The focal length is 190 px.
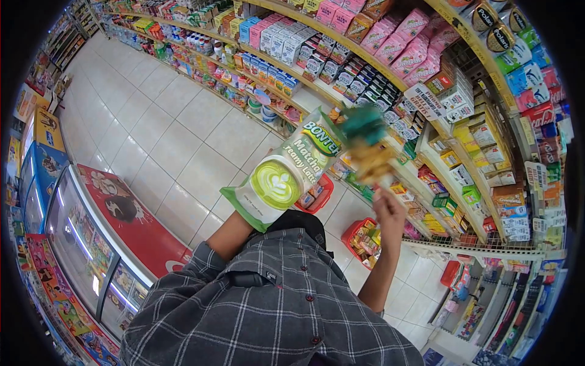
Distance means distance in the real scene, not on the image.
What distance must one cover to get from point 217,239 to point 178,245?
0.82 metres

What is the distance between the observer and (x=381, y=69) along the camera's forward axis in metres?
0.42

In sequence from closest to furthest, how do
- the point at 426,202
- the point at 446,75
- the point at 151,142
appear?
the point at 446,75, the point at 426,202, the point at 151,142

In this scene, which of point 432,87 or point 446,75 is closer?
point 446,75

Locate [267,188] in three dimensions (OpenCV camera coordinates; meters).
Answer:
(-0.046, 0.007, 0.341)

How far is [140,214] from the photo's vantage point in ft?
2.90

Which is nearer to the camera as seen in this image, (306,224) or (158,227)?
(306,224)

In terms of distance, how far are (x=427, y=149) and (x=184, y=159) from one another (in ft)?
4.79

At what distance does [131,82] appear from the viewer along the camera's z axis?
1104mm

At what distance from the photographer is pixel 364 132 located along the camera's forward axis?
11.73 inches

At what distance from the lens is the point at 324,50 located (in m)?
0.53

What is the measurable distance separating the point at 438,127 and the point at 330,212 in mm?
1029

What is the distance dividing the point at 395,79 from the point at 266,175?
45.4cm

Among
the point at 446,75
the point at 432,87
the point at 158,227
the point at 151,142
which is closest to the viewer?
the point at 446,75

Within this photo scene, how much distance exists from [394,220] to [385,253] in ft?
0.24

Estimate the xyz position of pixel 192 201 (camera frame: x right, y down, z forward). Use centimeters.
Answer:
(-71.5, 11.8, 120.5)

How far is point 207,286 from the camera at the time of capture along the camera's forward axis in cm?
19.2

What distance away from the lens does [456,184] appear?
596 mm

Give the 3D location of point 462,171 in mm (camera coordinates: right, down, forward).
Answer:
(716, -60, 542)

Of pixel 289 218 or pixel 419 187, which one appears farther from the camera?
pixel 419 187

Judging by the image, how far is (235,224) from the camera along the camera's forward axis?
14.95 inches

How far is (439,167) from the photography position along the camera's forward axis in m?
0.58

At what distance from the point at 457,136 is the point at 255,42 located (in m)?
0.82
